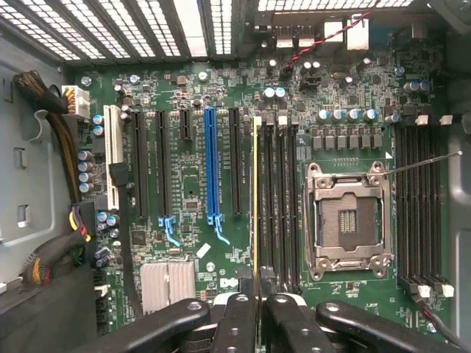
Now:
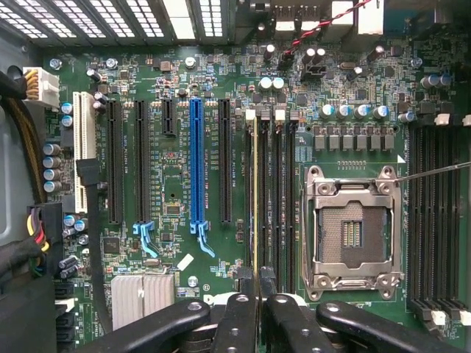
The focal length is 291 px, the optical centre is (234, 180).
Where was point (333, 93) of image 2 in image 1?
[327, 99]
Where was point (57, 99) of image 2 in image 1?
[88, 112]
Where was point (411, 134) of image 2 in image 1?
[397, 133]
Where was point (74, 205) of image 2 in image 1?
[107, 203]
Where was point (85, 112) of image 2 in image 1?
[114, 122]
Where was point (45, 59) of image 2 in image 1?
[76, 77]
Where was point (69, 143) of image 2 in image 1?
[99, 149]
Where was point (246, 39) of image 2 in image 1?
[251, 55]
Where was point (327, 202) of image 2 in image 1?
[326, 194]
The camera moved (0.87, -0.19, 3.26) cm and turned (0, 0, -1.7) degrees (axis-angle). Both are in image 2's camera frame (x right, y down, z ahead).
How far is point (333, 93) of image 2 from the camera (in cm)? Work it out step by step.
Same point in image 1: (327, 99)
Lens distortion: small
Without the rotation = (327, 99) rotated by (0, 0, 1.7) degrees = (329, 102)
Shift in y = 102 - 93 = 9 px, too small to triangulate
Estimated depth ~ 21.7 cm
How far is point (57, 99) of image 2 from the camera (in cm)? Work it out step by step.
Same point in image 1: (88, 112)
Lens distortion: small
Without the rotation = (88, 112) rotated by (0, 0, 1.7) degrees = (90, 108)
Shift in x = 90 - 57 = 33 px
Pixels from centre = 90 - 234 = -144 px
Depth = (focal length * move right - pixels from centre * move ahead) / shift = (291 * 0.87 - (-144) * 3.26) / 33 = (253.17 - (-469.44)) / 33 = 722.61 / 33 = 21.9 cm
